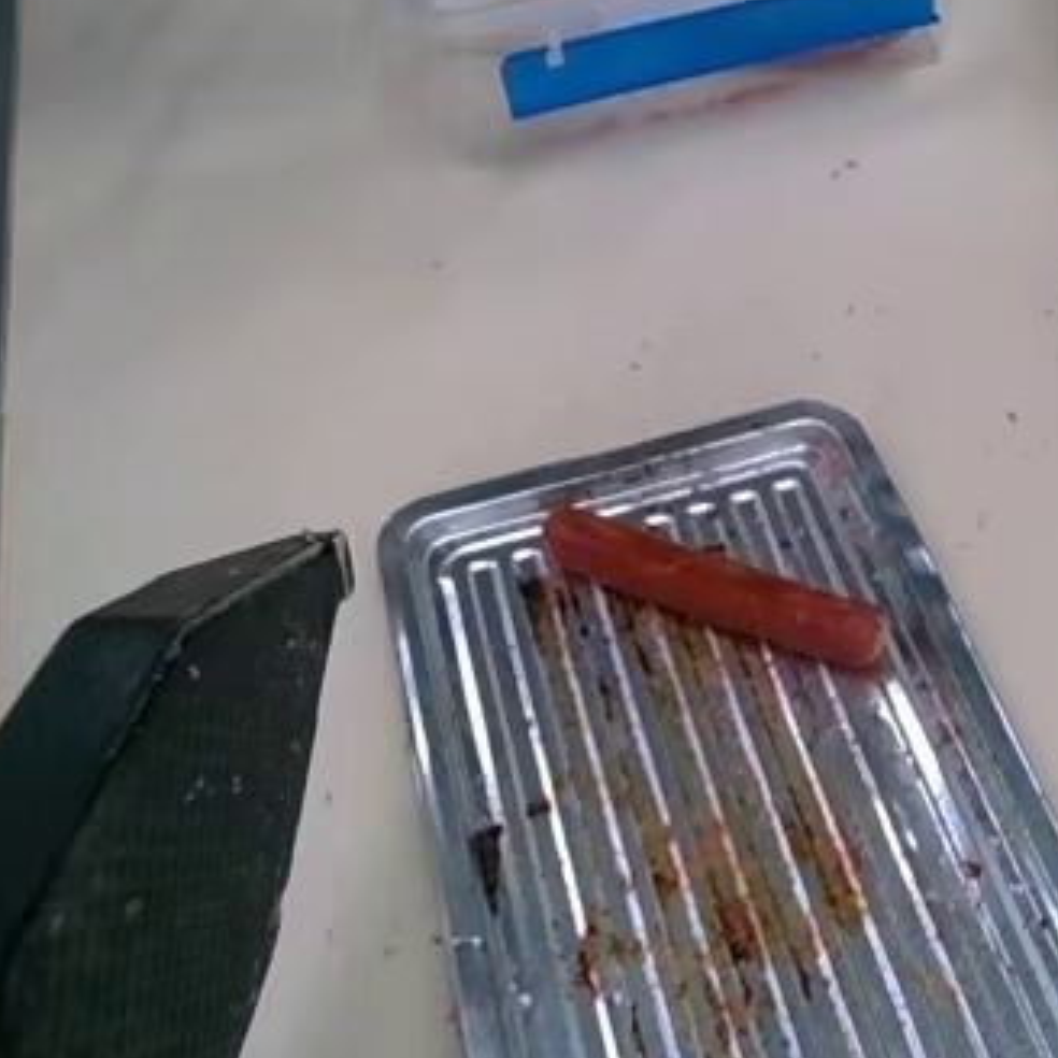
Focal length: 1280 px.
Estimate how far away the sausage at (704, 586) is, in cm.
31.8
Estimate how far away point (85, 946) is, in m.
0.061
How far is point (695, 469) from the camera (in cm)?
35.0
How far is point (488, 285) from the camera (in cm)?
40.6
